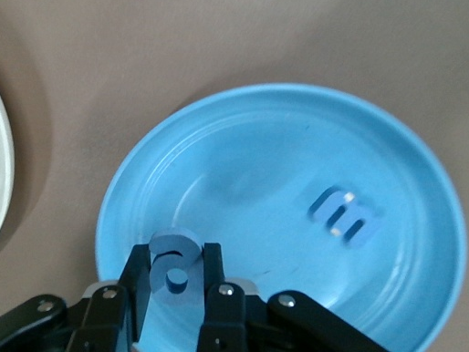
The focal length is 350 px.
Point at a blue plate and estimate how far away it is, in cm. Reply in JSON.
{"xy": [236, 169], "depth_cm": 20.6}
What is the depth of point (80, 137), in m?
0.215
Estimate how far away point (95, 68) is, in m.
0.204
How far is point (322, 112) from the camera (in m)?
0.188
